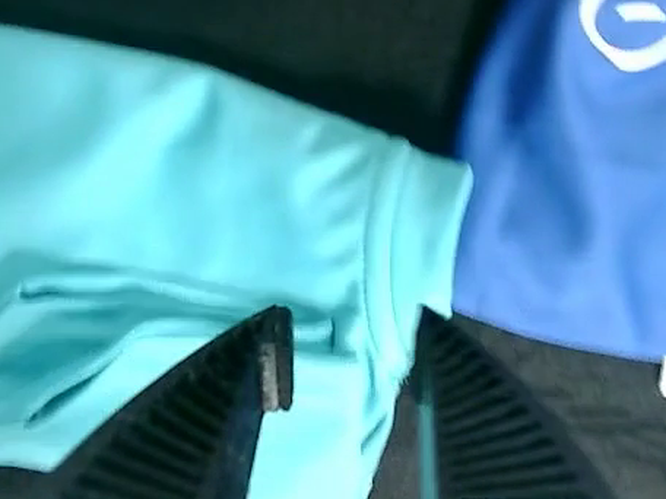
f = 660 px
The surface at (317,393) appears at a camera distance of 0.202 meters.
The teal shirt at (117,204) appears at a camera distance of 0.206 meters.
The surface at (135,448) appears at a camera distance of 0.093 meters.
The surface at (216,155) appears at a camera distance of 0.202 meters.
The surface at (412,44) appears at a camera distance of 0.206 meters.
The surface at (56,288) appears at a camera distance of 0.203 meters.
